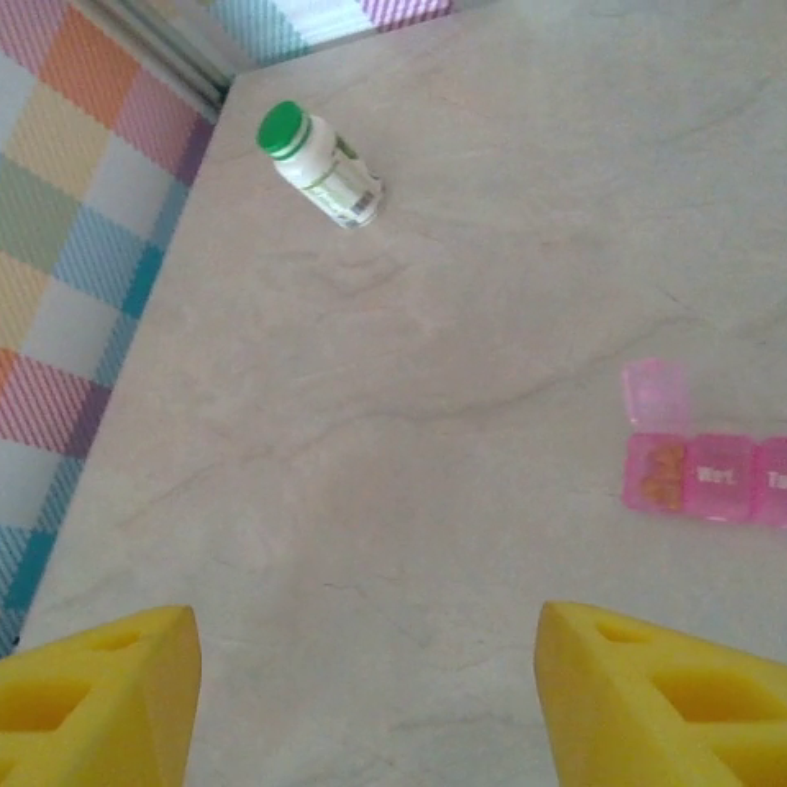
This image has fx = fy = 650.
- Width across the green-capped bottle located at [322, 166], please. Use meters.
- 0.049 meters
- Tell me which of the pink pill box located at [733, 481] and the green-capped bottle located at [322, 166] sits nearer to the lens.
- the pink pill box
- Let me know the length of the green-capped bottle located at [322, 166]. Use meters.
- 0.111 meters
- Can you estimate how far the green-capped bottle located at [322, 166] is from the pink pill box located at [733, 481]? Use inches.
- 13.0 inches
